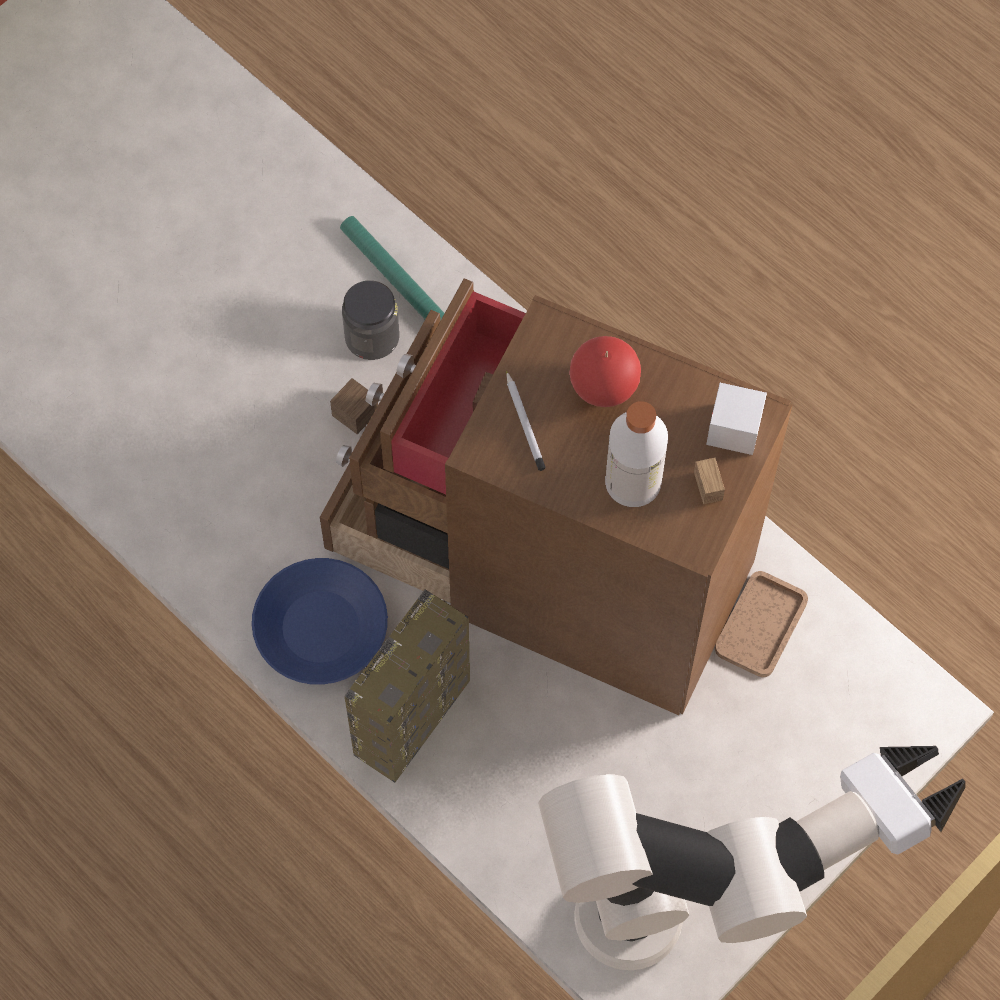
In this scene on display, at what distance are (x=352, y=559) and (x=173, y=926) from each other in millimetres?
856

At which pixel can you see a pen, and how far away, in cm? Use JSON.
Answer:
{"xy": [525, 423], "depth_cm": 270.5}

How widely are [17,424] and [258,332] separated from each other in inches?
12.92

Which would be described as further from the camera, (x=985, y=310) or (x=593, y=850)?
(x=985, y=310)

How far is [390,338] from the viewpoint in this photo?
10.491 ft

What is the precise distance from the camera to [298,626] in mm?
3079

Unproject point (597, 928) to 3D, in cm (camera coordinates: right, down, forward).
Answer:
(11.2, 49.2, 289.4)

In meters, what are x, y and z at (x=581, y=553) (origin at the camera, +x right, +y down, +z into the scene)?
(0.089, 0.058, 2.738)

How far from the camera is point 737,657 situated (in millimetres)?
3056

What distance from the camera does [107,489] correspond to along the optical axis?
10.362 feet

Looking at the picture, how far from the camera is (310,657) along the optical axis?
3062 mm

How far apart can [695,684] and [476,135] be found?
1.507m

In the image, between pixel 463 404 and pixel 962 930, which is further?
pixel 962 930

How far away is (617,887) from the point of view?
2593 millimetres

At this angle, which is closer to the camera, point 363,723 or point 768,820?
point 768,820

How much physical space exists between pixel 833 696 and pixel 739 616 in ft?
0.493

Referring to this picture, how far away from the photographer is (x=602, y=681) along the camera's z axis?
10.018 ft

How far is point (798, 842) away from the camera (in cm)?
261.4

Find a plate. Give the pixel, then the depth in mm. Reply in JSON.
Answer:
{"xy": [319, 621], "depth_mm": 3082}
